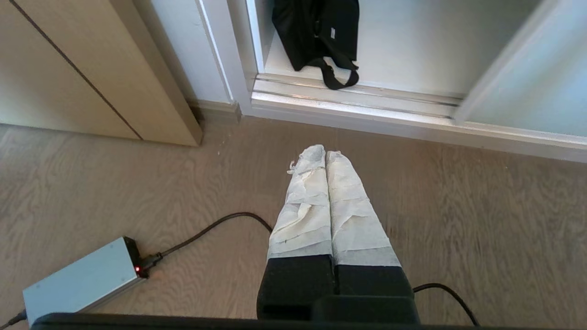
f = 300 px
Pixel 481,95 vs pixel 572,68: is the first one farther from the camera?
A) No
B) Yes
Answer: B
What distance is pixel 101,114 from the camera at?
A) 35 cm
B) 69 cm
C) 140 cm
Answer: B
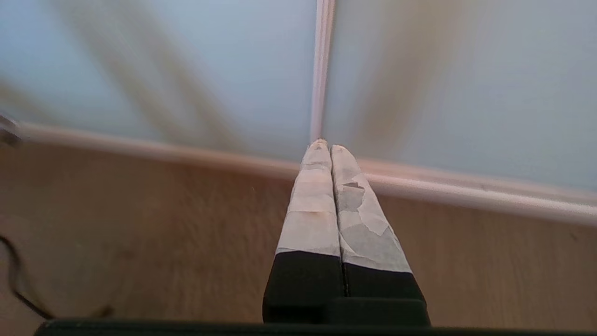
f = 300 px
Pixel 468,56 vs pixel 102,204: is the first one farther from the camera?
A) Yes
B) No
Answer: B
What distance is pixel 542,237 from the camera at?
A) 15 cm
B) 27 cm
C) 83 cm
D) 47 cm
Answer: C
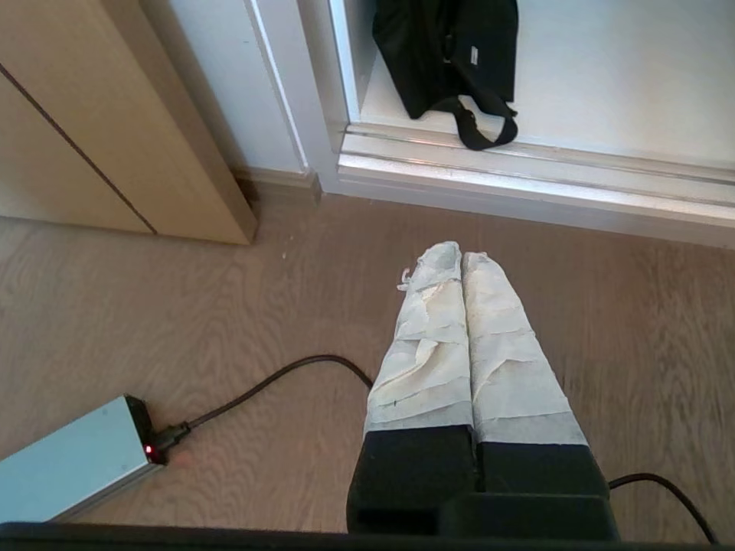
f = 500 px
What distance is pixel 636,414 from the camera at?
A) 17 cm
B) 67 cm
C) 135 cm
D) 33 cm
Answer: B
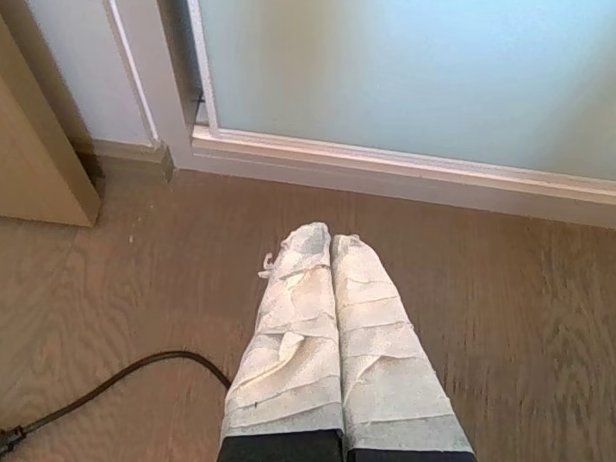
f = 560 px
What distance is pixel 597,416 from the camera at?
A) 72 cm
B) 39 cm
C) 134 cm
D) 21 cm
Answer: A
